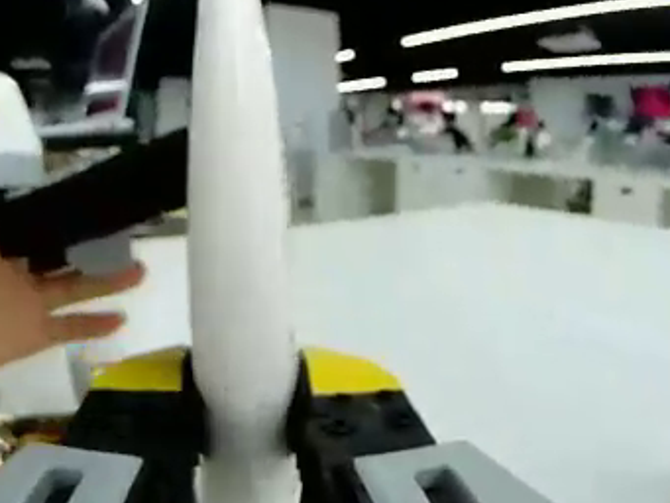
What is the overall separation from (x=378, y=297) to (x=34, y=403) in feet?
1.091

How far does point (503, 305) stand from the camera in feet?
1.343

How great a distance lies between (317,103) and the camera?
4399 mm

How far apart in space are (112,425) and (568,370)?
1.011 feet

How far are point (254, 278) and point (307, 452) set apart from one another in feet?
0.122

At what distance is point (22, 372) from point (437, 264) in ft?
1.598

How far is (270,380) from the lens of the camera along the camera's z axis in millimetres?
88

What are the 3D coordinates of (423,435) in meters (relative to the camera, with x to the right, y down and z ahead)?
(0.019, 0.037, 0.077)

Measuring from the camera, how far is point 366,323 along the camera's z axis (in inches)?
14.79

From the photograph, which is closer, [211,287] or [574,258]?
[211,287]

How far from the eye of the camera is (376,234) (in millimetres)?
731

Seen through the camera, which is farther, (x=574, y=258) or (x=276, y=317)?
(x=574, y=258)

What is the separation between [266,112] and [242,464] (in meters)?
0.082

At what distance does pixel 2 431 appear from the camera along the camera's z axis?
0.529ft

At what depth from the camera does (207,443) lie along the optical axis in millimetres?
92

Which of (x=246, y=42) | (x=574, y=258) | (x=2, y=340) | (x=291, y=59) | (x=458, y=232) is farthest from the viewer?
(x=291, y=59)

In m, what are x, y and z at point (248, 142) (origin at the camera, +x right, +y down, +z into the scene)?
(-0.016, -0.021, 0.077)

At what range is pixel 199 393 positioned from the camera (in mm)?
91

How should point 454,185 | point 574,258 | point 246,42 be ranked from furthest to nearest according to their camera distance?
point 454,185
point 574,258
point 246,42

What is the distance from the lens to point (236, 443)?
89mm

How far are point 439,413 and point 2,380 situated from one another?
0.280 m

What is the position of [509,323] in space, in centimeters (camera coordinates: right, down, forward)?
(16.5, 7.2, 36.7)

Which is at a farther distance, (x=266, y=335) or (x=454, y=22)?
(x=454, y=22)
